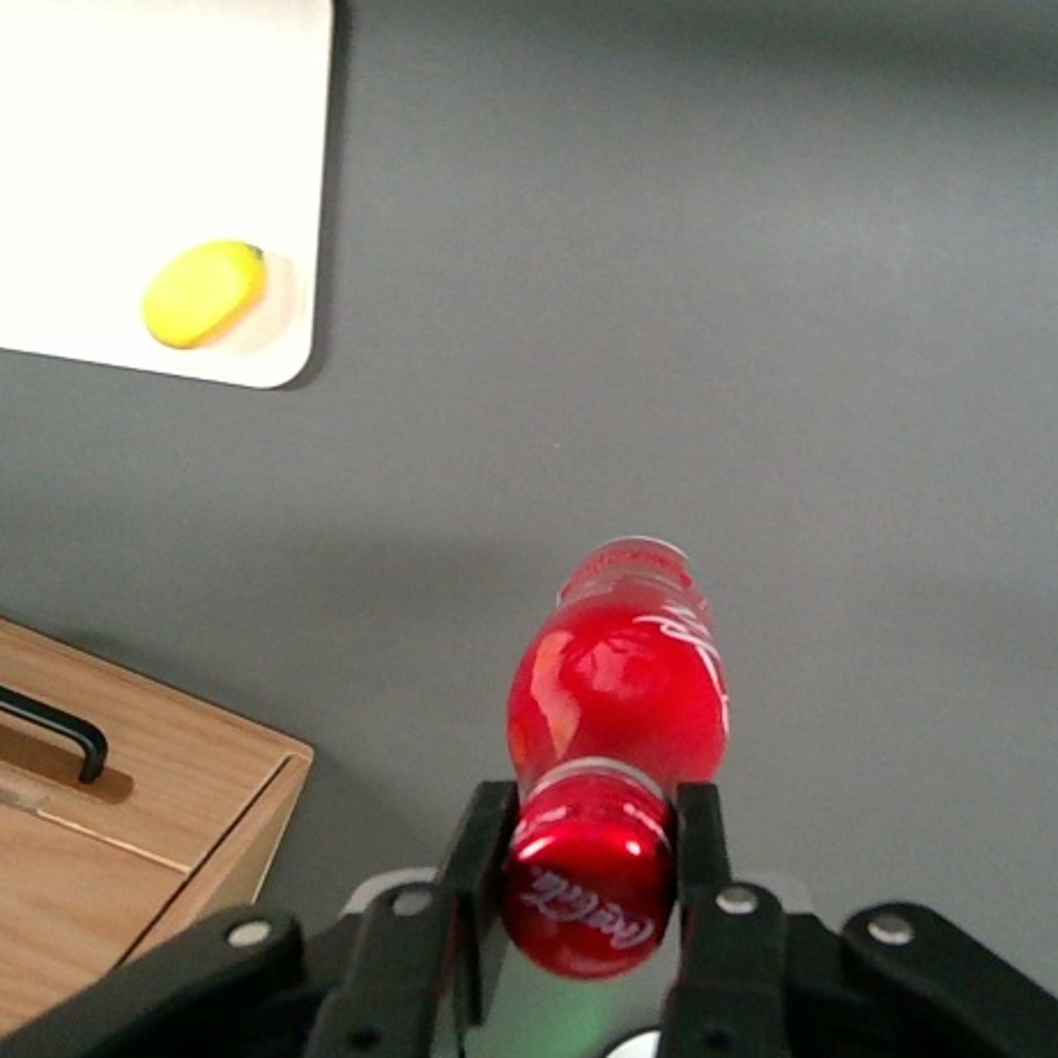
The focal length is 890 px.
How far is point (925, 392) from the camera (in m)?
0.60
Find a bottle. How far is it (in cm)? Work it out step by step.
Location: (617, 700)
Opposite edges: (510, 756), (717, 761)
Span in the image = sqrt((717 - 510)^2 + (761 - 756)^2) = 207 px
Actual span: about 4.3 cm
Depth = focal length * actual span / span in the image = 890 * 4.3 / 207 = 18.5 cm
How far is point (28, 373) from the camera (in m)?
0.59
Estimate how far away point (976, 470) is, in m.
0.61
